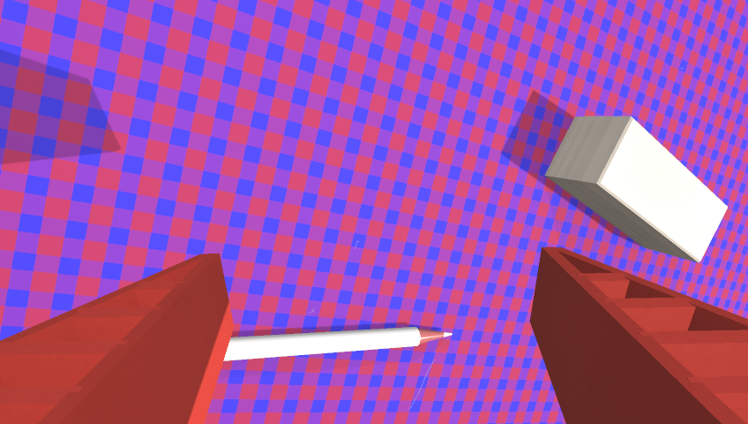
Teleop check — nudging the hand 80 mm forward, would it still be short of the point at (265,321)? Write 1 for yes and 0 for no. 0
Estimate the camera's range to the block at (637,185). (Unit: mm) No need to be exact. The depth is 172 mm.
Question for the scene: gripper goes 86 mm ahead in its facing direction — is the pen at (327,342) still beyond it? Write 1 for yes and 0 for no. 0
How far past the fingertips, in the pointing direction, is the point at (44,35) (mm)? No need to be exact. The point at (44,35) is 53 mm ahead.
